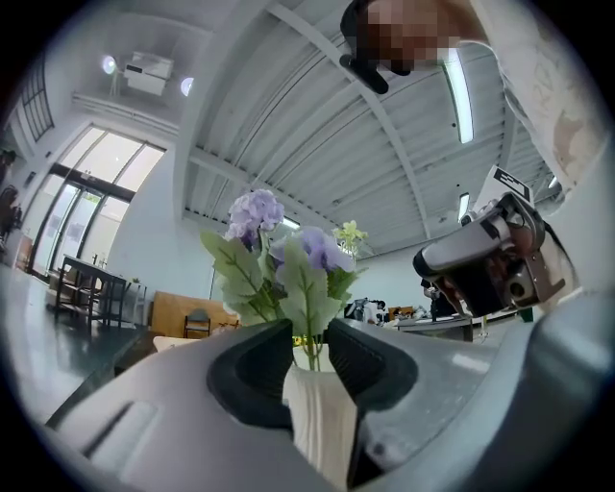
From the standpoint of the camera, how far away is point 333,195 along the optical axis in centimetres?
254.8

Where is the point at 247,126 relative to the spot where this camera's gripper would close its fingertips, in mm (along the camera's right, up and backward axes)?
(-753, 1534, -1264)

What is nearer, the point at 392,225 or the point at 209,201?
the point at 209,201

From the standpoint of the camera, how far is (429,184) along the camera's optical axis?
2024 millimetres

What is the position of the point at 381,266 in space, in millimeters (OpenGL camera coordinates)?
(2454, -631, -4632)

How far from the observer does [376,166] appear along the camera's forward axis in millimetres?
1907

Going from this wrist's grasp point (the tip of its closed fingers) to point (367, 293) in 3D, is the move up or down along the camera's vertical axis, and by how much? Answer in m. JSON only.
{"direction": "down", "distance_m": 1.502}

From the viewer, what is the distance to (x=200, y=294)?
2700mm

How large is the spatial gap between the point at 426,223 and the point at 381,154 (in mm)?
2284

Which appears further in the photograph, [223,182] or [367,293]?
[367,293]

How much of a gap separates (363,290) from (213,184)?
513.5cm

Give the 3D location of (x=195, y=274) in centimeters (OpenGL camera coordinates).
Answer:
(-253.4, -58.5, -273.7)

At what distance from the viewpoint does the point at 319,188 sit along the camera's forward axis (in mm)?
2412

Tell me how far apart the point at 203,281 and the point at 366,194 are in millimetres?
3884

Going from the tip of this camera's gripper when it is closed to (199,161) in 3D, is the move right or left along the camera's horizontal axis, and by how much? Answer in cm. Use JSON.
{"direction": "left", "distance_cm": 151.1}

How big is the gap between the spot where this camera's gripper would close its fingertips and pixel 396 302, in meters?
5.06

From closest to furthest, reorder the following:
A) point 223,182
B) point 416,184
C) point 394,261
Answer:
point 416,184 < point 223,182 < point 394,261

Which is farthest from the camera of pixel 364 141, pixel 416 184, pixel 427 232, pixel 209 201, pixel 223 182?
pixel 427 232

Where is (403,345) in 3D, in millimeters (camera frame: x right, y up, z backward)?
(57, -59, -69)

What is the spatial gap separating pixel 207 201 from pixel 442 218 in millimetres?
5031

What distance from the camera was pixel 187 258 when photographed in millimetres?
2684

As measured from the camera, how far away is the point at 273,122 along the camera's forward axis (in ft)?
4.48

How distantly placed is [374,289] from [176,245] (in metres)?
5.70

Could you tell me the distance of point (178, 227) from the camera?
8.631 feet

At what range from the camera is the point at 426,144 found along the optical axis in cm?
140.4

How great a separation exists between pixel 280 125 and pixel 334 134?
0.67 meters
